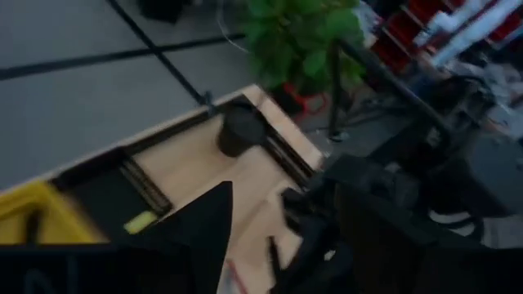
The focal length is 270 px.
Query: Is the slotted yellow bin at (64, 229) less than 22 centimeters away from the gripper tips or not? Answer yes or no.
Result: no
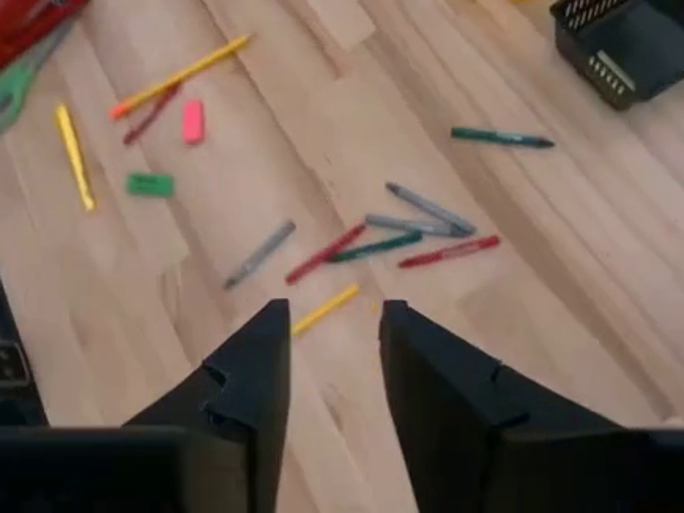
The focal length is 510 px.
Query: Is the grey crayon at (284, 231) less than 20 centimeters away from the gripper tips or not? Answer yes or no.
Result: no
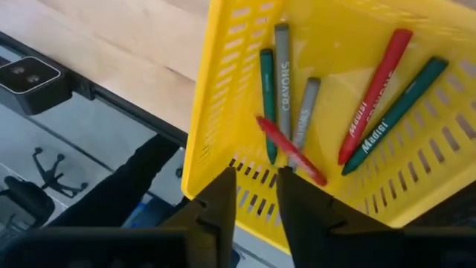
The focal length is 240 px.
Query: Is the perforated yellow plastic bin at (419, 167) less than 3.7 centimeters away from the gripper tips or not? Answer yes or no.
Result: no
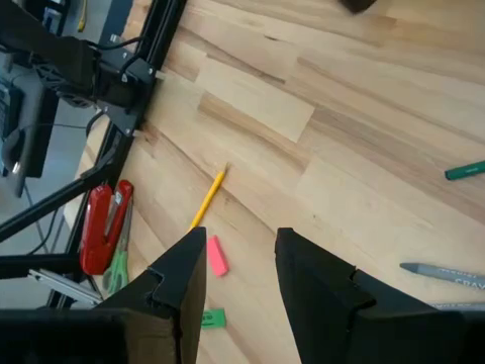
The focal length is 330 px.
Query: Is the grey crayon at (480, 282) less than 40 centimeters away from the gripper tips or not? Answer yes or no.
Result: yes
